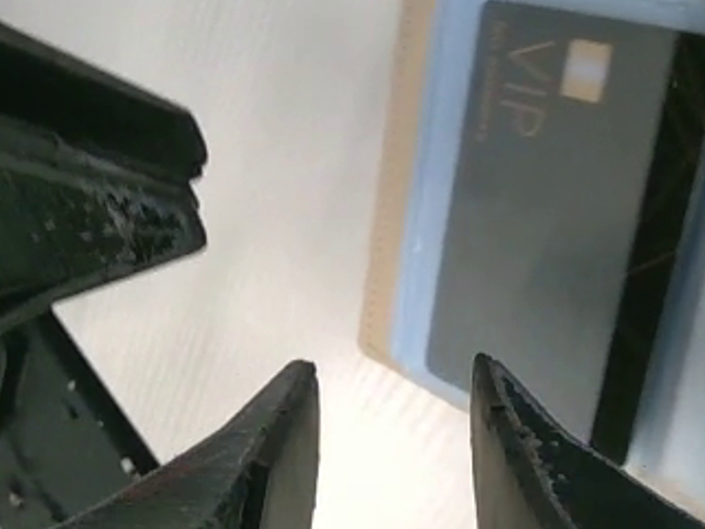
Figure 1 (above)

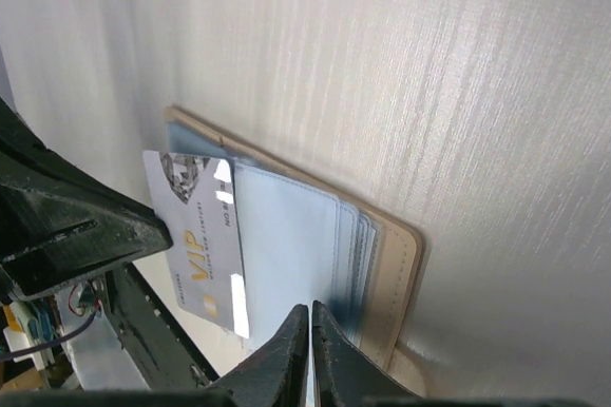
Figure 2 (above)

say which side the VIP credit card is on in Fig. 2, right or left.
Left

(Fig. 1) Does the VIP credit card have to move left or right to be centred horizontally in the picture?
Left

